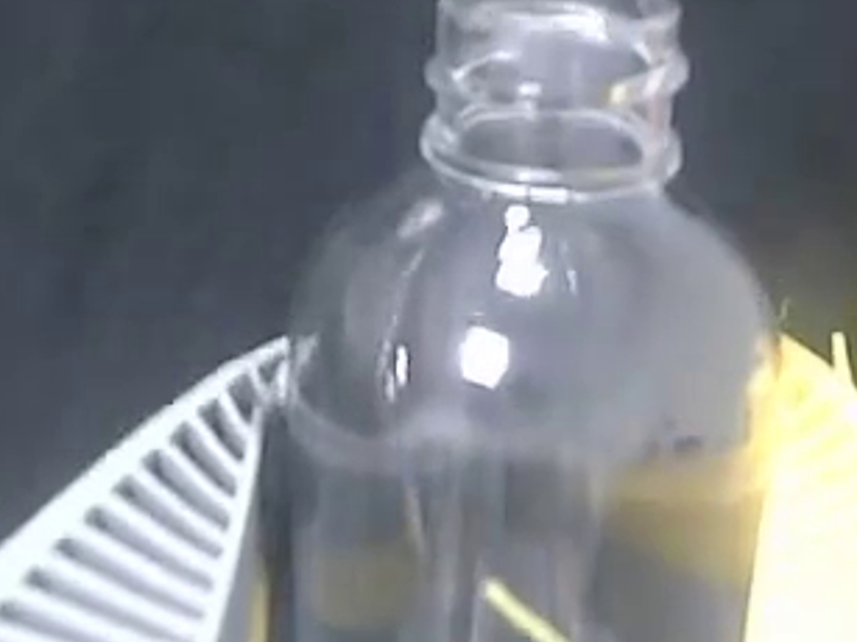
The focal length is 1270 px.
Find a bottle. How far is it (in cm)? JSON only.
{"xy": [534, 347], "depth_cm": 9.8}
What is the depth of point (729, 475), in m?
0.10
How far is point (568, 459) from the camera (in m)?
0.10
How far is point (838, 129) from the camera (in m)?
0.28
